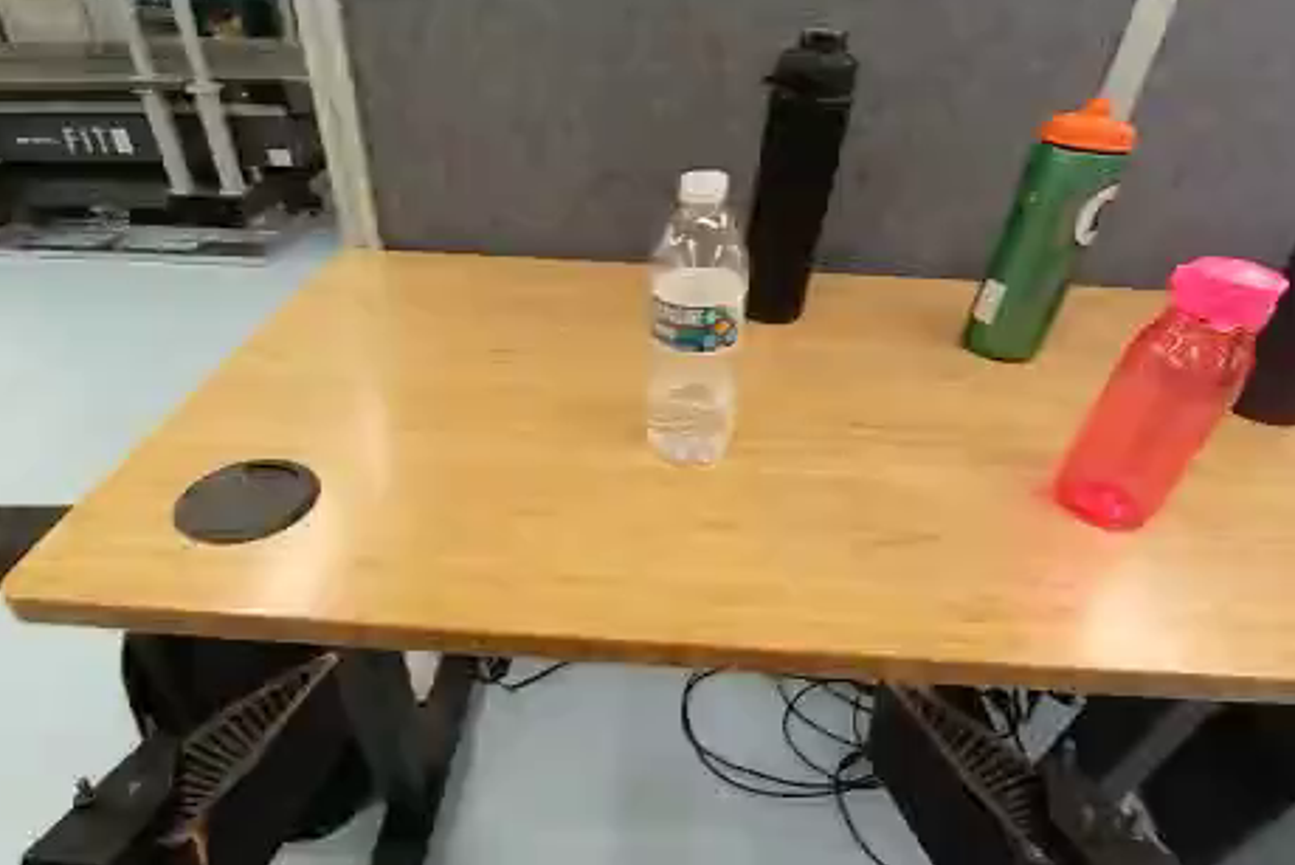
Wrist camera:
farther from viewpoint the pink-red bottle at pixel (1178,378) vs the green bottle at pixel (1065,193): The green bottle.
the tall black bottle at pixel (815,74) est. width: 7 cm.
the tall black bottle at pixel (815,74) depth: 56 cm.
